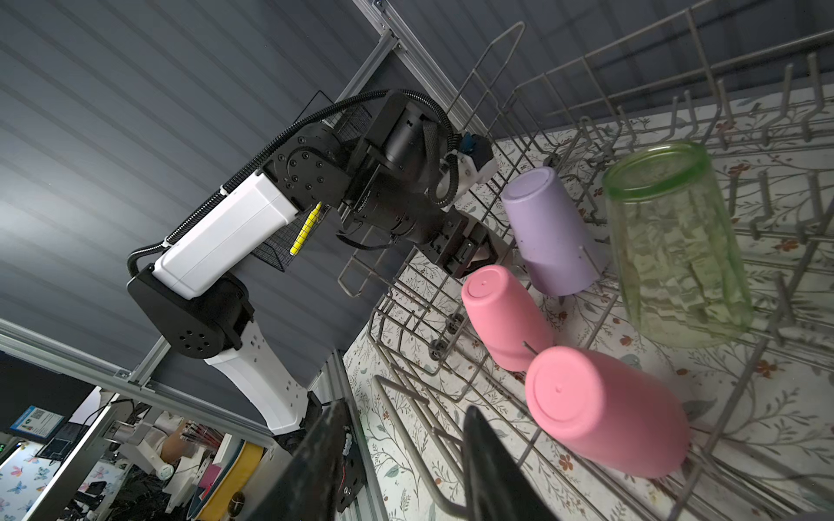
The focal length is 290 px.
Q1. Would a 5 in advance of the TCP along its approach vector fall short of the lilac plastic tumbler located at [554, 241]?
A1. yep

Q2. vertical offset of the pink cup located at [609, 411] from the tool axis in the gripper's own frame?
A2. 0.075 m down

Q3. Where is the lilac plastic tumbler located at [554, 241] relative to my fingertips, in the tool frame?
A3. 0.159 m to the right, 0.039 m down, 0.225 m forward

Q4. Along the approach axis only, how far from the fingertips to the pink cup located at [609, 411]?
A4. 0.061 m

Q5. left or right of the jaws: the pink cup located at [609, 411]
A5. right

